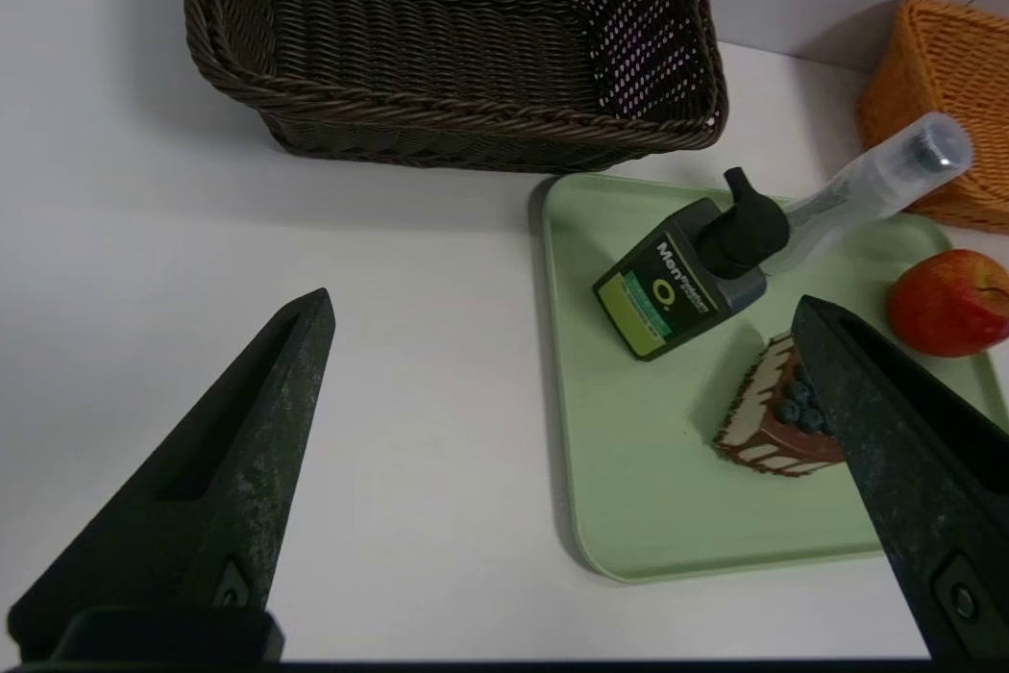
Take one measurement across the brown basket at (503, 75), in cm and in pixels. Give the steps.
Physical size: about 28.8 cm
Edges: (206, 76), (722, 76)
Size in the image = 722 - 206 = 516 px
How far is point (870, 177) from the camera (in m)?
0.367
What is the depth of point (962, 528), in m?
0.077
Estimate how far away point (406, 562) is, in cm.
32.6
